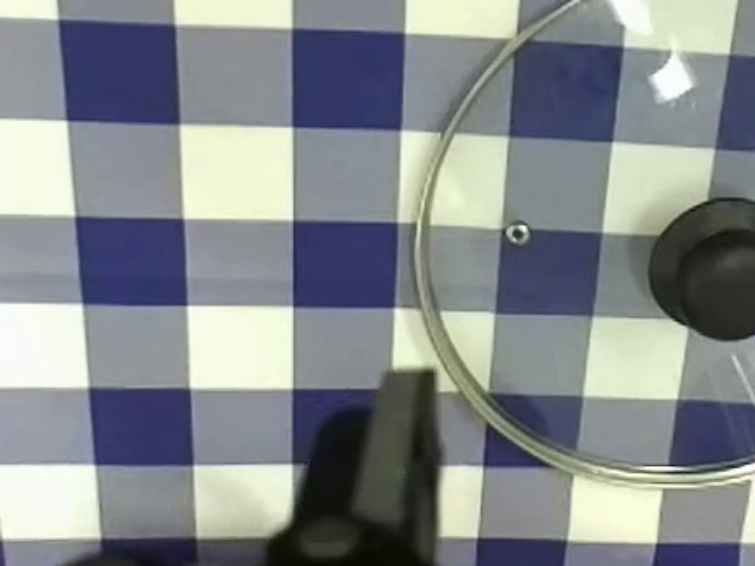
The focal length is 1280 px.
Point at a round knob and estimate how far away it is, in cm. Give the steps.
Location: (722, 257)
Opposite edges: (721, 200), (721, 339)
Size in the image = 339 - 200 = 139 px
Physical size ≈ 5.7 cm
Depth = focal length * physical size / size in the image = 1280 * 5.7 / 139 = 52.5 cm
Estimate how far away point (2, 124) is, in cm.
50.9
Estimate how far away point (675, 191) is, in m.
0.547
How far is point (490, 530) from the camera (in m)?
0.620
